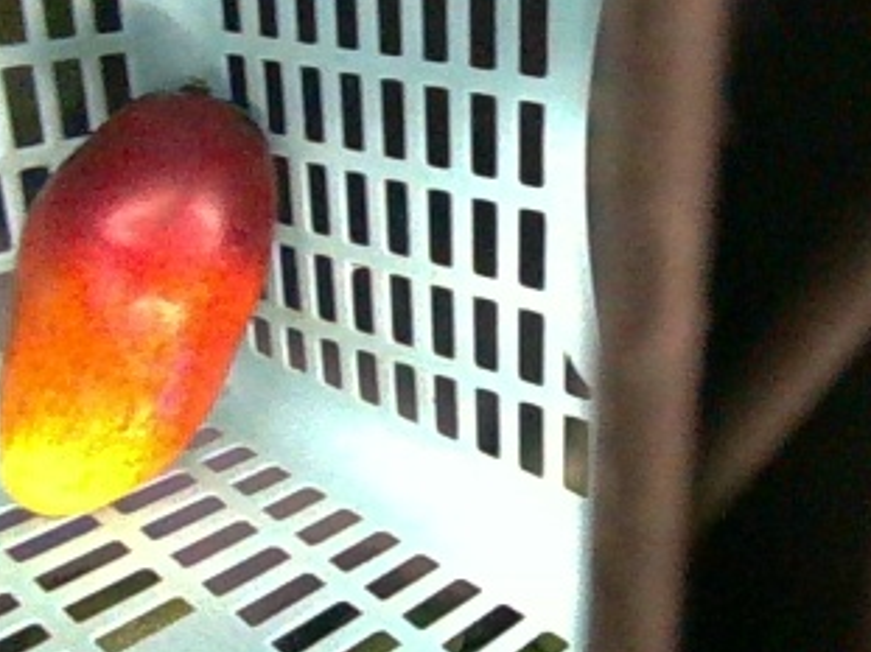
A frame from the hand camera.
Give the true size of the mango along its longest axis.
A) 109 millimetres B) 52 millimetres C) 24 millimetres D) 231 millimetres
A
